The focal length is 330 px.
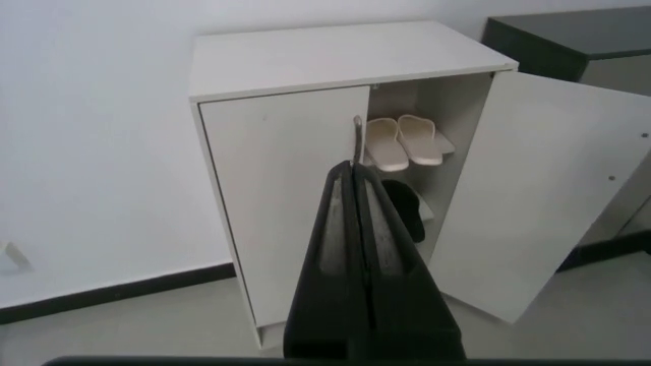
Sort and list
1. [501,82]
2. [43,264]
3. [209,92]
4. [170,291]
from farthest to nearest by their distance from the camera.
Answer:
1. [170,291]
2. [43,264]
3. [501,82]
4. [209,92]

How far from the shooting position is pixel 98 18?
1.898ft

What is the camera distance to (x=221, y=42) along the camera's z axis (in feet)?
1.937

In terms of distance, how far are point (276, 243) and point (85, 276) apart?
679 mm

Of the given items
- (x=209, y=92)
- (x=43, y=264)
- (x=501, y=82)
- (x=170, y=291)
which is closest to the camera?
(x=209, y=92)

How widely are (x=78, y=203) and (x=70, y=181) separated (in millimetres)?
68

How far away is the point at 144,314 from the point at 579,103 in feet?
3.825

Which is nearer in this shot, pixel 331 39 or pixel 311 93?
pixel 311 93

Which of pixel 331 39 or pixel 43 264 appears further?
pixel 43 264

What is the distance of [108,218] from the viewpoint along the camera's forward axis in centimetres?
83.8

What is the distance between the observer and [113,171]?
0.761m

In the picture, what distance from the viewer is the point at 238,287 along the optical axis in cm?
106.6

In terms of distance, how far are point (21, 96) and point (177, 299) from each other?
671mm

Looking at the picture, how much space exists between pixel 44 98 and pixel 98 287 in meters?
0.596

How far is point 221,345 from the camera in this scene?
941mm

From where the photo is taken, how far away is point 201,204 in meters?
0.888

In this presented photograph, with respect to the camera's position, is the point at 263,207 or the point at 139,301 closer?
the point at 263,207

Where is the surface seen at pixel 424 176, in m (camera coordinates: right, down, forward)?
(0.259, -0.031, 0.858)

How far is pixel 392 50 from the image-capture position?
554mm

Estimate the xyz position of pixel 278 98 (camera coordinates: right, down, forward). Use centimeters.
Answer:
(-6.2, -12.1, 44.8)

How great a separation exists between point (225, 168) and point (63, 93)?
1.353 ft

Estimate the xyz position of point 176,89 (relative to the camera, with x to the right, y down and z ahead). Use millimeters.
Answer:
(-304, -203, 684)

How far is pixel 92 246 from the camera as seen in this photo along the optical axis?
880 mm
